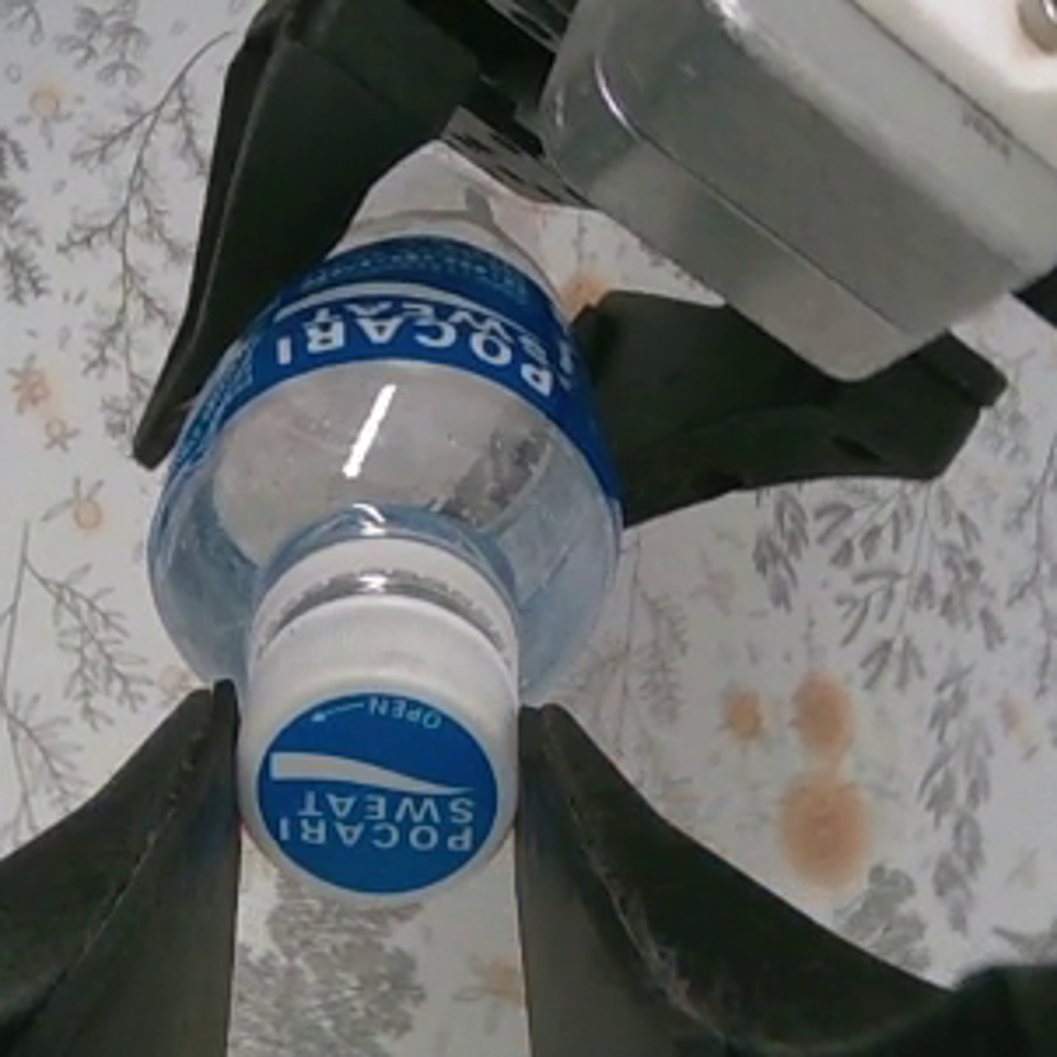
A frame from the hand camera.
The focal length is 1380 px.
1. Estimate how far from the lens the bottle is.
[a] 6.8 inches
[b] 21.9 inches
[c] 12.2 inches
a
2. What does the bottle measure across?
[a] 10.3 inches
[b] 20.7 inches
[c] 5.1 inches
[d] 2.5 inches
d
